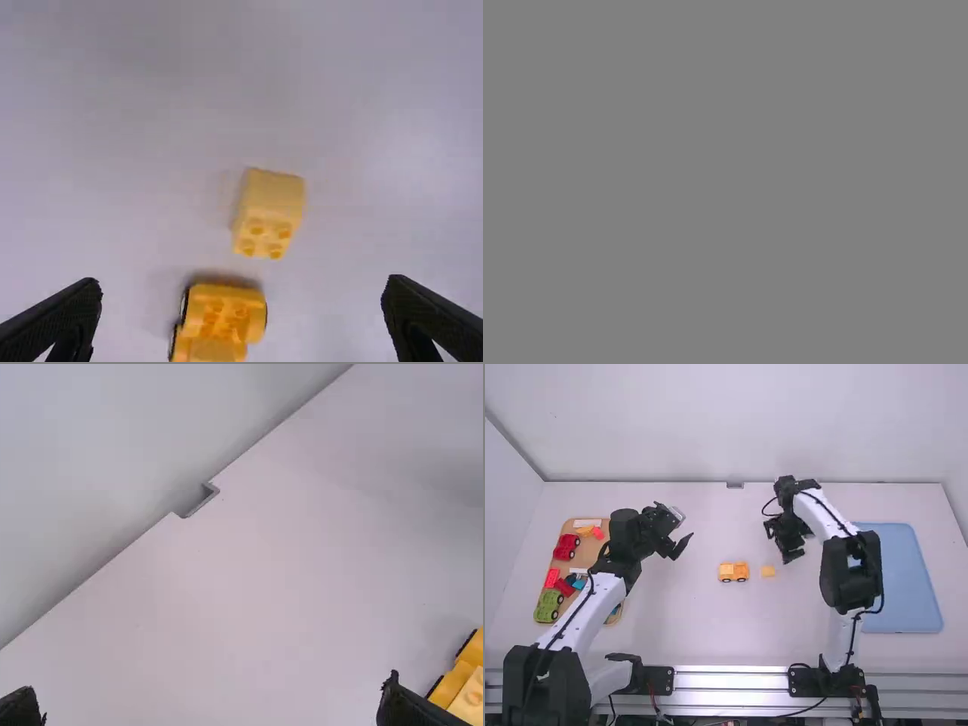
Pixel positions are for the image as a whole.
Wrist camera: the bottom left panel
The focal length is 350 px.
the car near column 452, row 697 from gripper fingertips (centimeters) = 22.0
